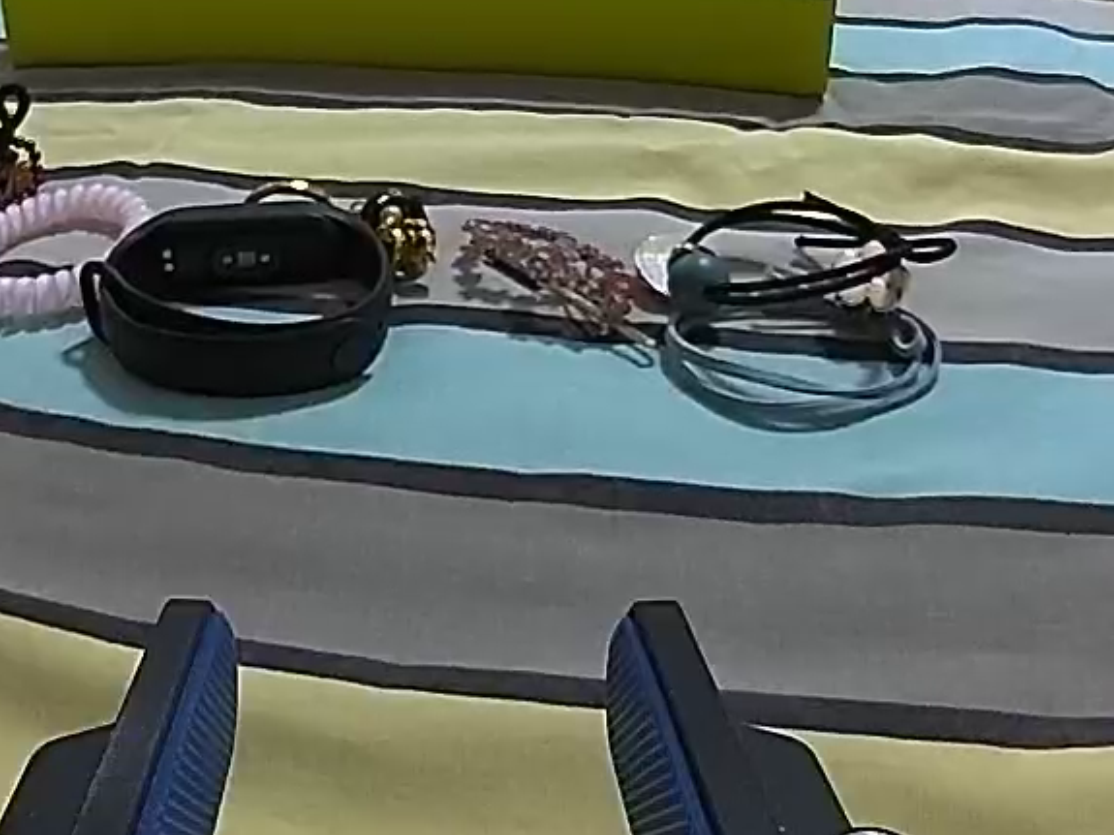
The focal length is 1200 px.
Within the frame, could more equal-width items be lined up side by side to the right of the black wristband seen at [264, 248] than to its left? -> Yes.
In a top-bottom mirrored copy of this photo, which side shows the black wristband, right or left? -> Left.
